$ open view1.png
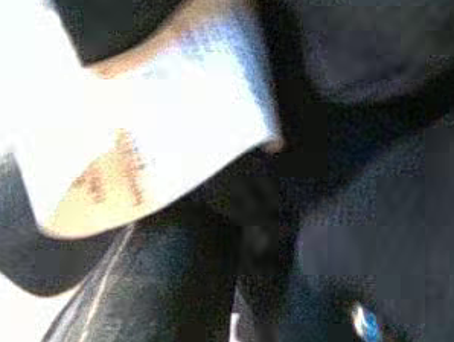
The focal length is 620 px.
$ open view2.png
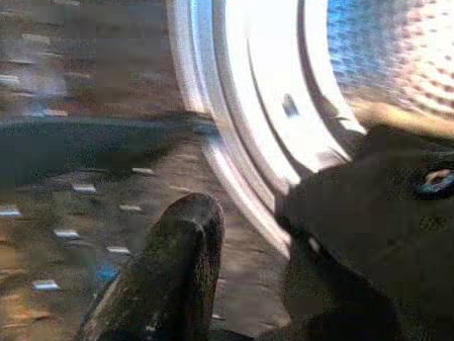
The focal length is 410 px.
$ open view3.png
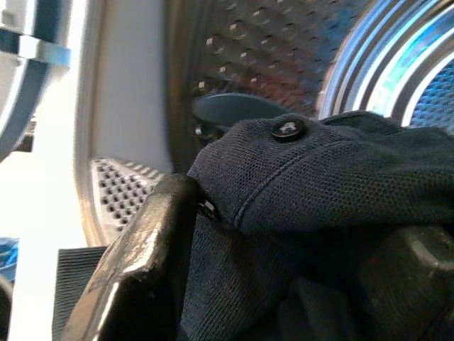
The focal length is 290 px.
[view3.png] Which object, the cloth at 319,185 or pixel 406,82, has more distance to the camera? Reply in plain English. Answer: When the cloth at 319,185 and pixel 406,82 are compared by camera distance, the farther is pixel 406,82.
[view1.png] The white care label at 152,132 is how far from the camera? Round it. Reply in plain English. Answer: The white care label at 152,132 has a depth from the camera of 0.07m.
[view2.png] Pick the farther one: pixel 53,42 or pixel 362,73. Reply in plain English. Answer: Given pixel 53,42 and pixel 362,73, the farther one from the lens is pixel 362,73.
